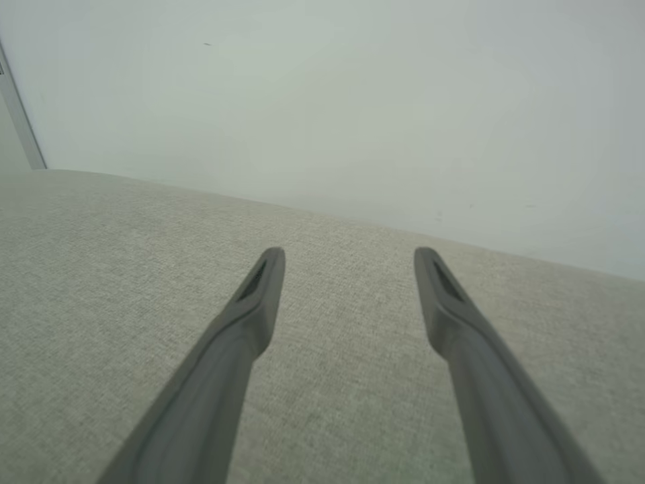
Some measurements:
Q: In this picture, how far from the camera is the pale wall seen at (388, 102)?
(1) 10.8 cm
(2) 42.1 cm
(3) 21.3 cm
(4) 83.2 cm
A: (2)
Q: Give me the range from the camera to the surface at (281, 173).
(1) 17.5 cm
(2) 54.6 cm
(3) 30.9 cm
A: (2)
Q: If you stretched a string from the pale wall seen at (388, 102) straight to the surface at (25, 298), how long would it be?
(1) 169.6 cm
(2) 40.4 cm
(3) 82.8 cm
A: (2)
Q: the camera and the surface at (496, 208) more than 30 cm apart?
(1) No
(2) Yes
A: (2)
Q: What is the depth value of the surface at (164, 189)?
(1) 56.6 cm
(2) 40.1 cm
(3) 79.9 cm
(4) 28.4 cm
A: (2)
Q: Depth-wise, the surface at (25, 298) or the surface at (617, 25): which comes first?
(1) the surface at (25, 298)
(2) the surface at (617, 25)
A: (1)
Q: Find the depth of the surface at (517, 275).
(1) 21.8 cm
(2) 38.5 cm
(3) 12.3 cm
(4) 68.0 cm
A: (1)
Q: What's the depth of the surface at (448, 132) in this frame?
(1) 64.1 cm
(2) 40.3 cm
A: (2)
